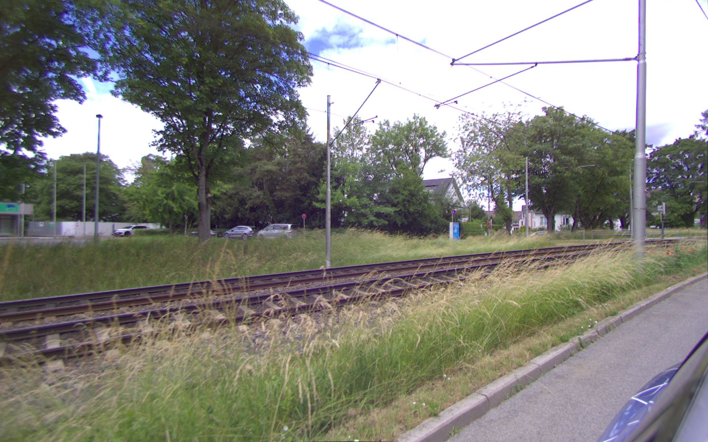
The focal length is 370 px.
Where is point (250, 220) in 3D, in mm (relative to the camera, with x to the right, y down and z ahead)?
(-12626, 433, 46773)

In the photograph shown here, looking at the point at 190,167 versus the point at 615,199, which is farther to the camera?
the point at 615,199

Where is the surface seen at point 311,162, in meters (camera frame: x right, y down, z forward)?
(-4.50, -6.20, 43.91)

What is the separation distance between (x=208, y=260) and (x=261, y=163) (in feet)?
87.5

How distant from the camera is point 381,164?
4037 centimetres

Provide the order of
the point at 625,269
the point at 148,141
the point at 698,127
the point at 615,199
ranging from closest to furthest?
the point at 625,269 → the point at 148,141 → the point at 615,199 → the point at 698,127

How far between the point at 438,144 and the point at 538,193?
1462 centimetres

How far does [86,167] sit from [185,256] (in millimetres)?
56944

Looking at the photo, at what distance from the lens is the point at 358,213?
40245 millimetres

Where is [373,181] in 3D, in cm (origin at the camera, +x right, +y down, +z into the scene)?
(288, -401, 4301)

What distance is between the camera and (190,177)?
1815cm

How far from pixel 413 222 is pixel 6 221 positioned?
2087 inches

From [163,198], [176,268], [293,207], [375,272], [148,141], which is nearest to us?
[375,272]

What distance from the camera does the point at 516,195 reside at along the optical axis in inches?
1546

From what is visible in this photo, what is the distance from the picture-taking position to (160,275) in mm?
14017

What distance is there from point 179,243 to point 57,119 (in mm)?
7397

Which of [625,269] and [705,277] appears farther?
[705,277]

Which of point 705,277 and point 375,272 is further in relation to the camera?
point 375,272

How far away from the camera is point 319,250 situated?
62.4 ft

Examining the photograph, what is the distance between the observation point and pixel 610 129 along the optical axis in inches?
1654

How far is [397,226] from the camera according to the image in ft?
141

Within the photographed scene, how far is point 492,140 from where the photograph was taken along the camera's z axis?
3190 cm

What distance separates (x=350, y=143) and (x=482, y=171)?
80.9 ft
